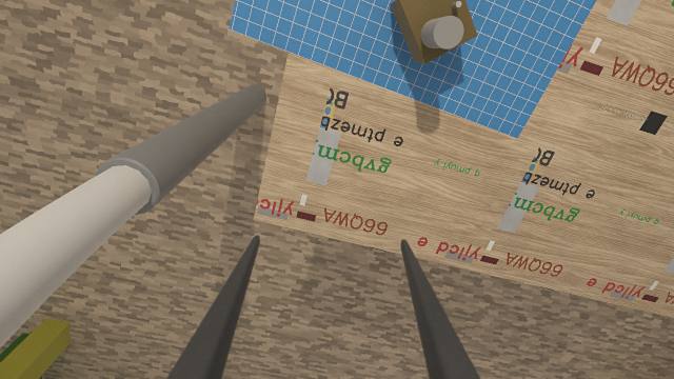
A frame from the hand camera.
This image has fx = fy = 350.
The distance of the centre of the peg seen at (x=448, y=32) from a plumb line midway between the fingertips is 148 millimeters.
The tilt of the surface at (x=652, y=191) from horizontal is 0 deg.
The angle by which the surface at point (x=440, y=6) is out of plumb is 90 deg.
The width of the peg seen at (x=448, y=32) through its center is 30 millimeters.
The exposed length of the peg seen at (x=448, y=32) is 53 millimeters.
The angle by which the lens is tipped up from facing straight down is 23 deg.
